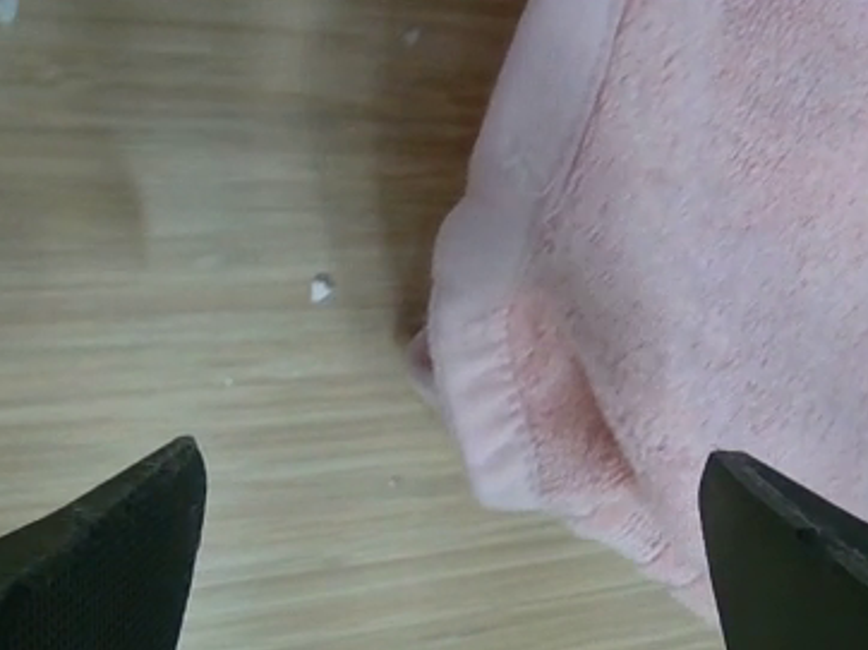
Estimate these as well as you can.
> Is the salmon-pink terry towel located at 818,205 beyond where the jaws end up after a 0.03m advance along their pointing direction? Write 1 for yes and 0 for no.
1
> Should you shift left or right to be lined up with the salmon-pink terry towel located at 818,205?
right
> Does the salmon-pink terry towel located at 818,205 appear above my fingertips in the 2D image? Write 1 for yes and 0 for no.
1
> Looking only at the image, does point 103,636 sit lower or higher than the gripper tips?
lower
